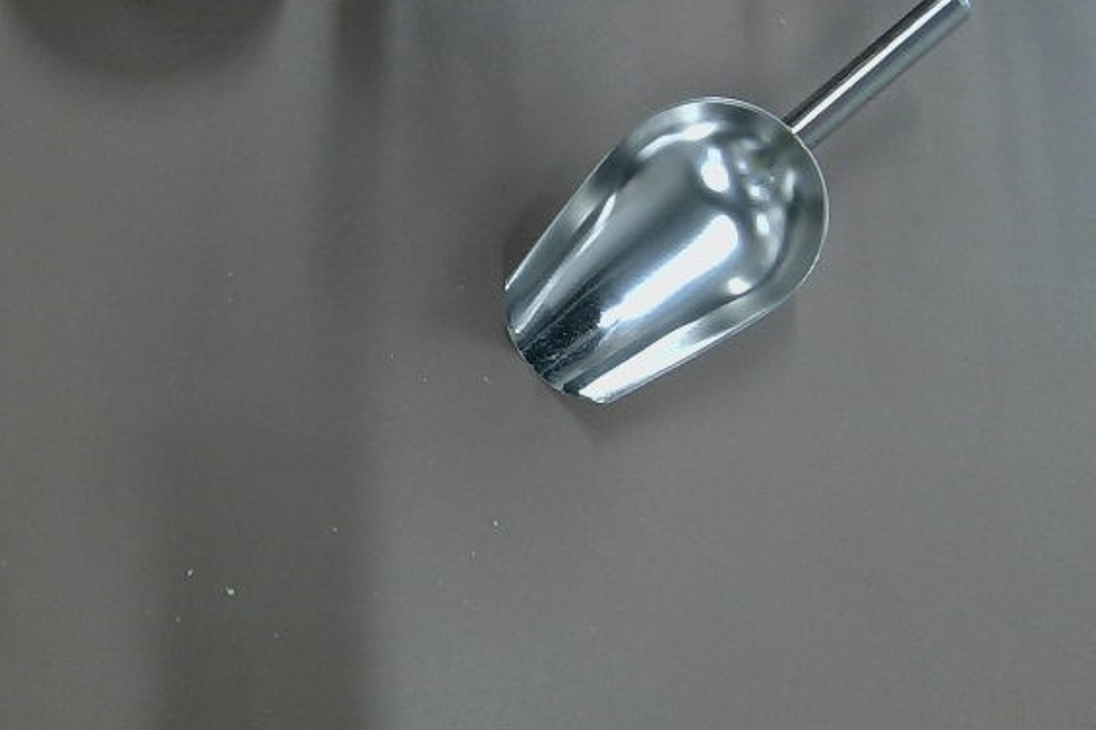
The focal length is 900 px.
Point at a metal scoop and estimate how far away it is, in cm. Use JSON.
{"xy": [690, 235], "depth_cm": 39.3}
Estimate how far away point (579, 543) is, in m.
0.39
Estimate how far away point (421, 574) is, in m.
0.39
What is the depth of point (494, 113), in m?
0.42
